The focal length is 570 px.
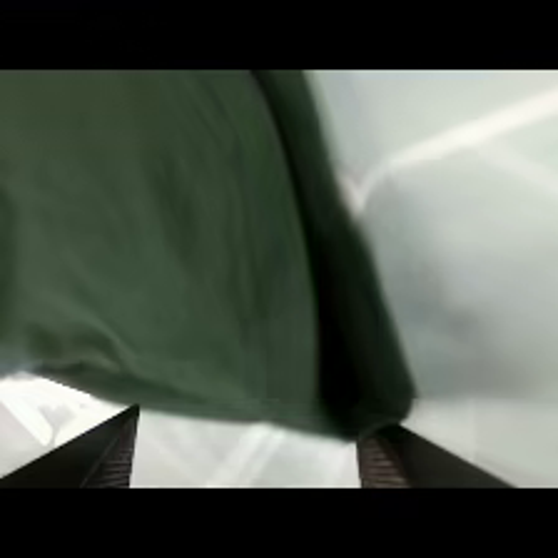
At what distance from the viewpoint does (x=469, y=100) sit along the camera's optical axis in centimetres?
11.1

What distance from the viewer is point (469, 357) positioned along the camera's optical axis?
149mm

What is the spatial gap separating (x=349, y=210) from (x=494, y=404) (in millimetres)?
67

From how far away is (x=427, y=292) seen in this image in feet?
0.471

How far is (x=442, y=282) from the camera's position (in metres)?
0.140

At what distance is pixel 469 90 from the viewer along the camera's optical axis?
0.110 meters

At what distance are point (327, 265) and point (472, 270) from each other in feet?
0.120

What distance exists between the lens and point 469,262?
133 millimetres

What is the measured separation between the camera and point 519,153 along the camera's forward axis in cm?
11.3

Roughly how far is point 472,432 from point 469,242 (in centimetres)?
6.3

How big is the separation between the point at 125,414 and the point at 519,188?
130 millimetres

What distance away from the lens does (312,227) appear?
0.149 m

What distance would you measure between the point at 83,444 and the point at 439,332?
0.101 m

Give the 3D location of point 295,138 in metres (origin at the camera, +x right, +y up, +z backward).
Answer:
(0.013, 0.041, -0.135)

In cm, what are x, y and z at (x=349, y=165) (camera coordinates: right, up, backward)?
(2.5, 3.4, -13.3)

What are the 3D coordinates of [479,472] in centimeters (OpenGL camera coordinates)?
(5.8, -4.0, -14.0)

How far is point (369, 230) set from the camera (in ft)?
0.461

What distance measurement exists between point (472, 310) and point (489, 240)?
2.0 cm
